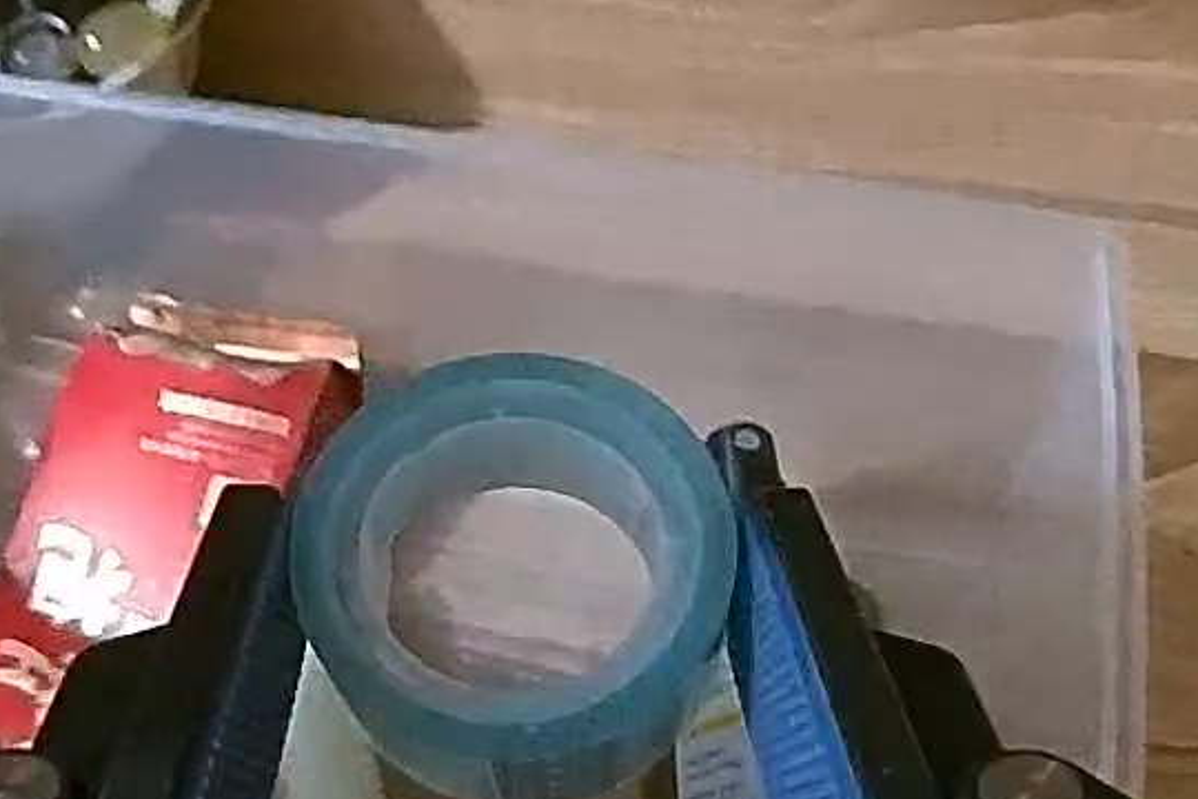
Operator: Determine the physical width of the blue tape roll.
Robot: 3.7 cm.
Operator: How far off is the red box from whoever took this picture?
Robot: 25.8 cm.
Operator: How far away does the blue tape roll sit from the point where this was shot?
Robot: 12.2 cm.
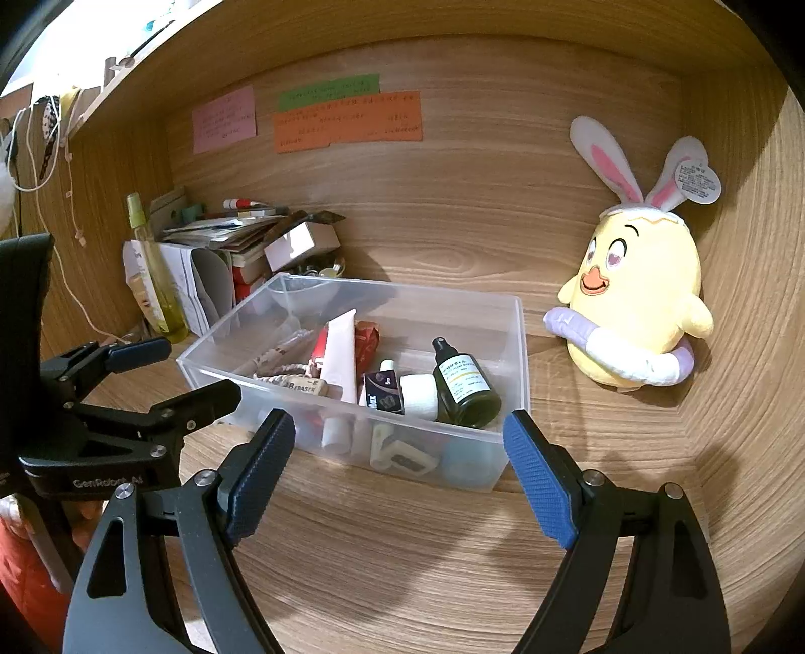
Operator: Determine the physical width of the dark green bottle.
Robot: 3.9 cm.
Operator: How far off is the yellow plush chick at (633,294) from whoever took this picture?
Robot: 19.5 cm.
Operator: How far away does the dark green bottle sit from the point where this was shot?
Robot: 21.8 cm.
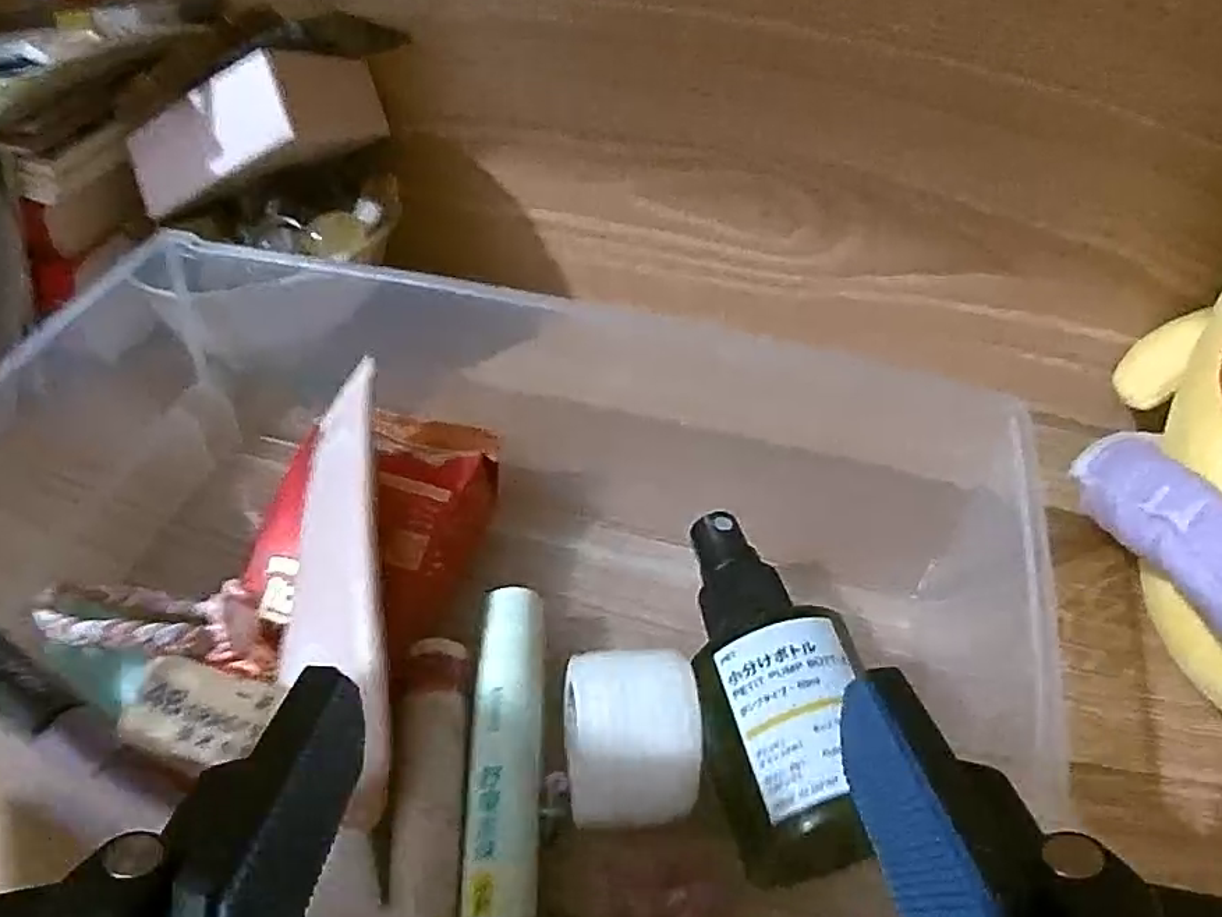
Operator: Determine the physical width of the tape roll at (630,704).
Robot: 2.8 cm.
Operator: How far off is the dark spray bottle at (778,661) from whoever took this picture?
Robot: 17.6 cm.
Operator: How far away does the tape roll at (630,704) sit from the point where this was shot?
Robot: 17.3 cm.
